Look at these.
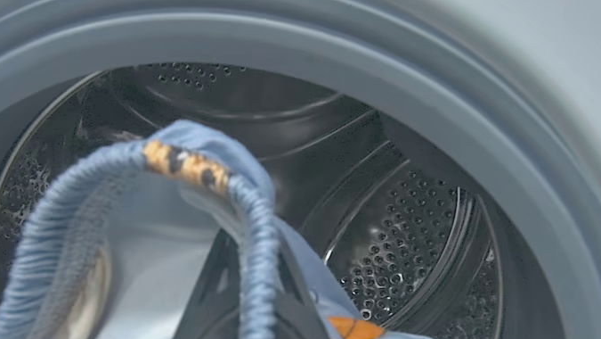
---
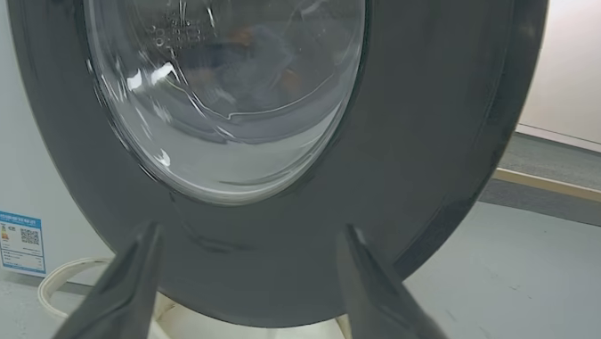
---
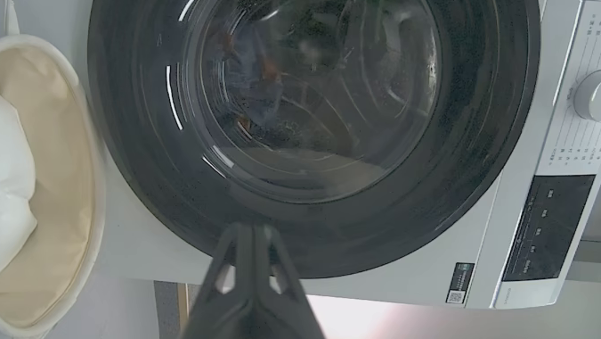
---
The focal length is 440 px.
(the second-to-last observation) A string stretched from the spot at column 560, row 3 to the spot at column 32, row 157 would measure 151.2 cm.
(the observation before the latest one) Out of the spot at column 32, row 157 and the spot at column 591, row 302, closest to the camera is the spot at column 32, row 157.
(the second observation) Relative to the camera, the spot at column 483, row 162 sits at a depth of 22.9 cm.
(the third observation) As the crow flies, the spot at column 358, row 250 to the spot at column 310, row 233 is 6.3 cm.
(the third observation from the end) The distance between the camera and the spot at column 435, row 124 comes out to 13.0 cm.
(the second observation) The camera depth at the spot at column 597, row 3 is 139.7 cm.
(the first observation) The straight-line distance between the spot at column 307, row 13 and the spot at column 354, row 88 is 2.5 cm.
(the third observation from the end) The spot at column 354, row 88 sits 13.1 cm from the camera.
